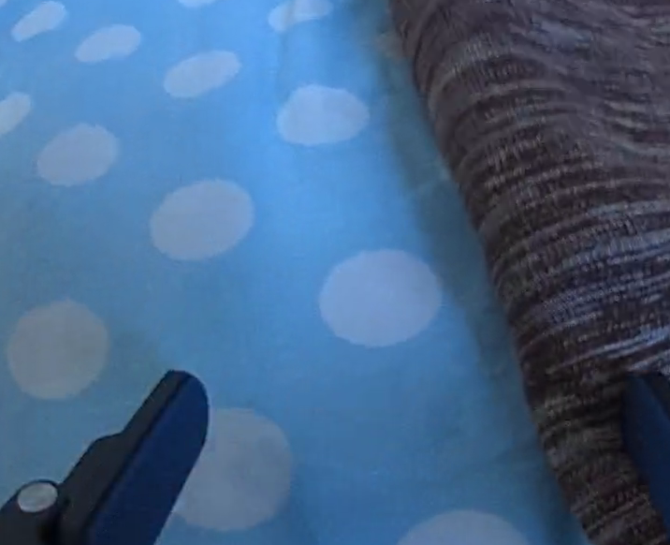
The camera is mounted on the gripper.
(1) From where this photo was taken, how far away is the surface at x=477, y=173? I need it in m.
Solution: 0.141 meters.
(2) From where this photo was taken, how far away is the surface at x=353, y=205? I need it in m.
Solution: 0.164 meters.
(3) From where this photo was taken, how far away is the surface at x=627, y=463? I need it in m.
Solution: 0.100 meters.
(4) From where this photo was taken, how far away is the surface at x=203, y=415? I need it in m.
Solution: 0.115 meters.
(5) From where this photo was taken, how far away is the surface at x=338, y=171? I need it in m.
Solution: 0.172 meters.
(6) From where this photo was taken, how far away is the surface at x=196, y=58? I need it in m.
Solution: 0.209 meters.
